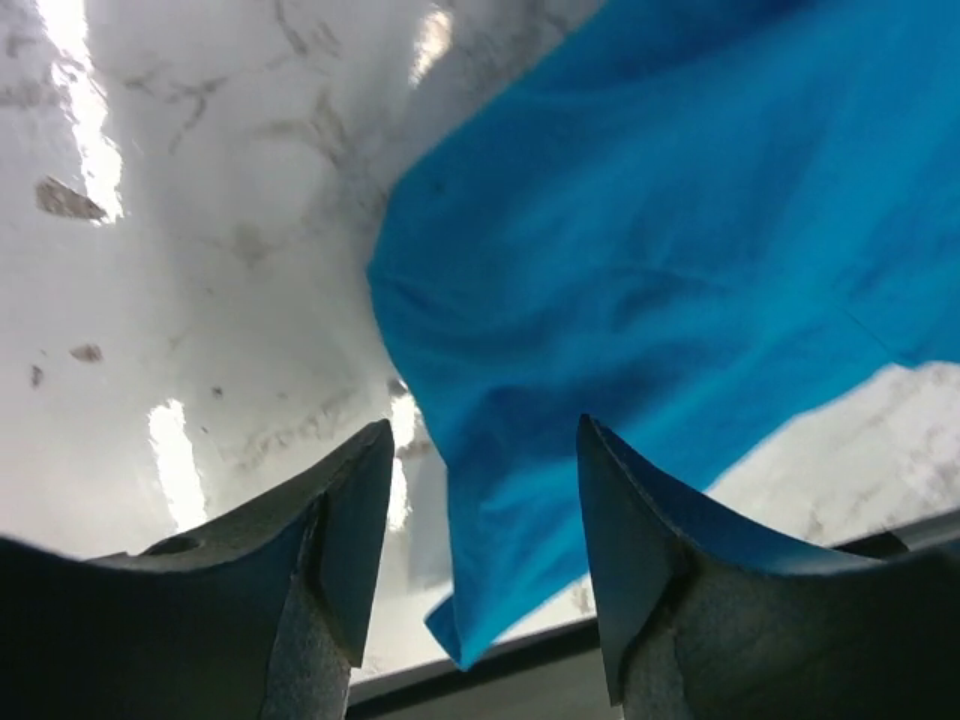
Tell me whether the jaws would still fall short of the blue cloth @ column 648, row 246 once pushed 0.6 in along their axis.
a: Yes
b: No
a
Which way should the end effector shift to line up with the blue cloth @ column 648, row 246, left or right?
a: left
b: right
b
